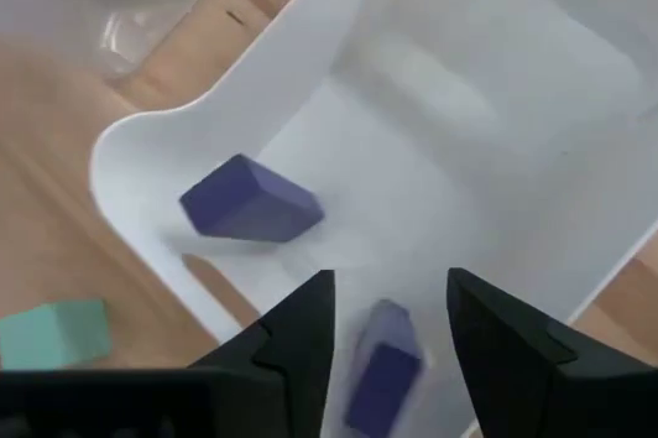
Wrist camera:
the teal cube at pixel (55, 337) lateral position vs fingertips: 14.6 centimetres to the left
the teal cube at pixel (55, 337) approach depth from the gripper tips: 5.1 centimetres
wrist image vertical delta from the tool axis to the purple block at pixel (246, 204): 1.6 centimetres up
the purple block at pixel (246, 204) sideways correction: 4.5 centimetres to the left
fingertip plane to the purple block at pixel (246, 204): 2.1 centimetres
